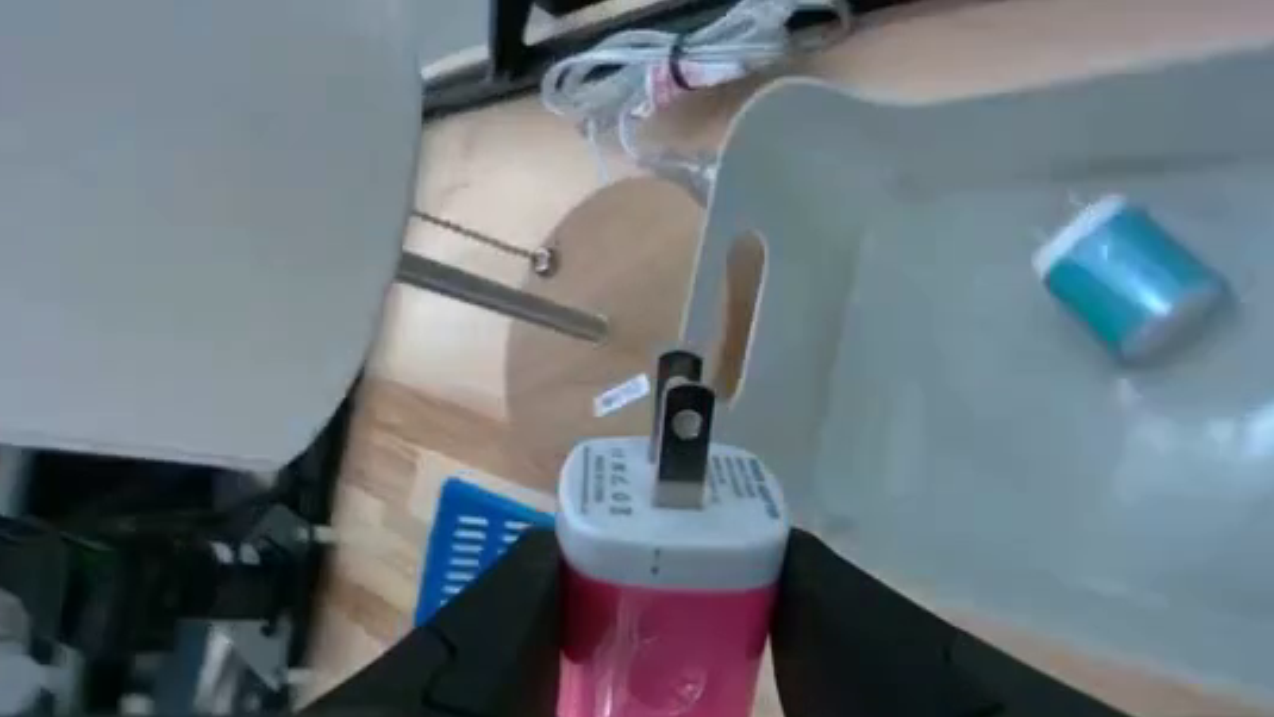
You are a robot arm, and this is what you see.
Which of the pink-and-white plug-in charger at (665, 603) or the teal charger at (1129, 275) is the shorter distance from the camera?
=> The pink-and-white plug-in charger.
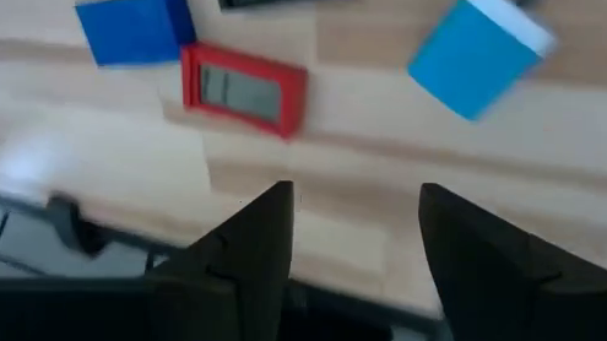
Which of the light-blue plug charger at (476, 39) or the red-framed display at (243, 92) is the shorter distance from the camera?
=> The light-blue plug charger.
